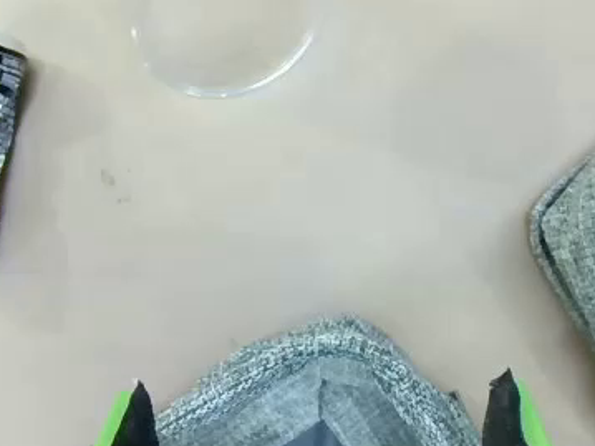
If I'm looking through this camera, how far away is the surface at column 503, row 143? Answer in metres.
0.238m
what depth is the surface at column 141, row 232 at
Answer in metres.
0.255m
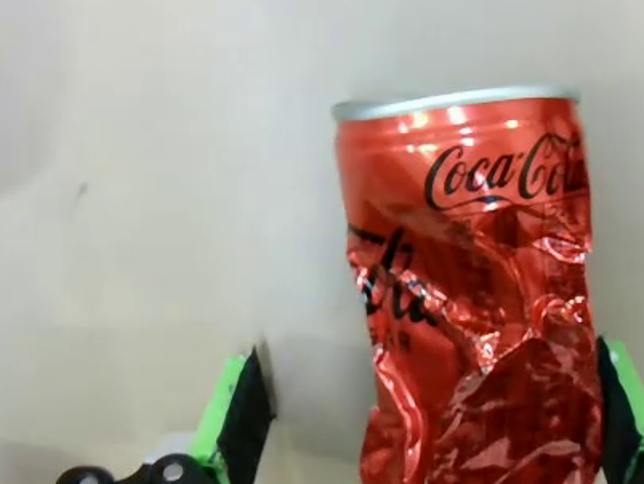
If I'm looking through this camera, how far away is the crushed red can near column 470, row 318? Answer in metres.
0.095m
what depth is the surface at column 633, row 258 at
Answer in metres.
0.140m
